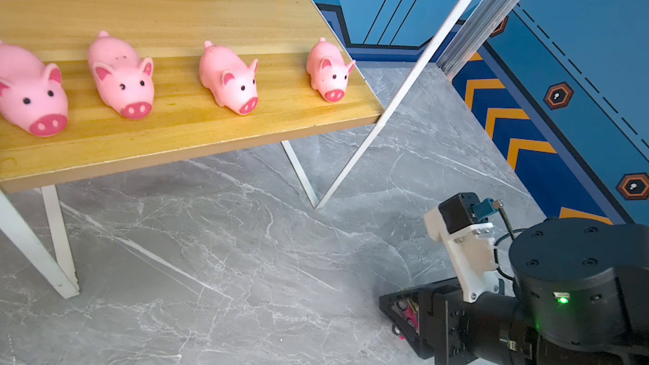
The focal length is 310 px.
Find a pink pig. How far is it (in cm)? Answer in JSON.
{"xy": [24, 83], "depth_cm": 15.7}
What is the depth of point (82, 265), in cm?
30.0
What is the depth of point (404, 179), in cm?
50.9
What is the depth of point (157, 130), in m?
0.201
